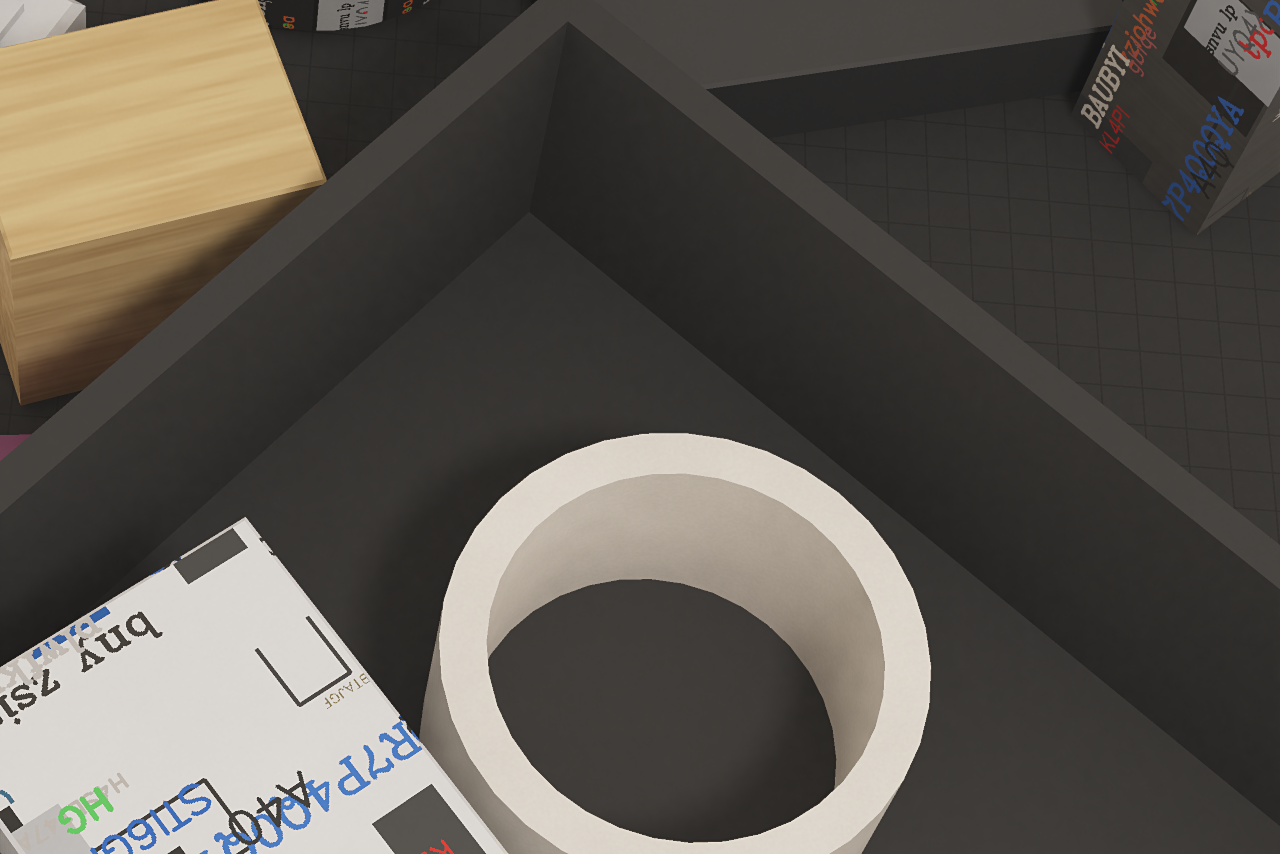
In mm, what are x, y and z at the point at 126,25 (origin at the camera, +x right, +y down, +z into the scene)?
(-103, -81, 629)

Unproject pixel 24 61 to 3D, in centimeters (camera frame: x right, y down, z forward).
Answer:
(-12.2, -7.2, 62.1)

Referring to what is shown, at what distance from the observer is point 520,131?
647mm

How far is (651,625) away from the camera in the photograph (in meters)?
0.645

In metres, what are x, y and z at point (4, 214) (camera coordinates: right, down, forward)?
(-0.123, -0.041, 0.604)

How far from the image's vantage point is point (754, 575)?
63.7 centimetres

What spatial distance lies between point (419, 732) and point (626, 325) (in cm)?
10.6

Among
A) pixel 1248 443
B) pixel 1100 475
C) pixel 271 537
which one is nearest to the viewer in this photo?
pixel 1100 475

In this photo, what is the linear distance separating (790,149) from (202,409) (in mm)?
169

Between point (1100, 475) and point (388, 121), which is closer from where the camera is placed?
point (1100, 475)

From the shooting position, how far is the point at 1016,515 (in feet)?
2.079

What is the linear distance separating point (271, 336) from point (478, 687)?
83mm

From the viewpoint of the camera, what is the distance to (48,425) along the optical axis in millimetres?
568

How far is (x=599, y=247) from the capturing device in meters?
0.678

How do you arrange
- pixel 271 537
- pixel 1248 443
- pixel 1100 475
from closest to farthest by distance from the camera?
pixel 1100 475 < pixel 271 537 < pixel 1248 443

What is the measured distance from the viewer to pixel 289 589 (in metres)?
0.553

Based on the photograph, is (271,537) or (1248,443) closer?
(271,537)

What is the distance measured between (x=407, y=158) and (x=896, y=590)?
0.126m

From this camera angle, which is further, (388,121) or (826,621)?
(388,121)

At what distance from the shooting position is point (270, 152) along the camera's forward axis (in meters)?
0.619

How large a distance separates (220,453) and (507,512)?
6.8 cm

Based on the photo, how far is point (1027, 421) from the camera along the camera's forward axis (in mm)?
608

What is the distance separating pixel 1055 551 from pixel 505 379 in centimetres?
12.3
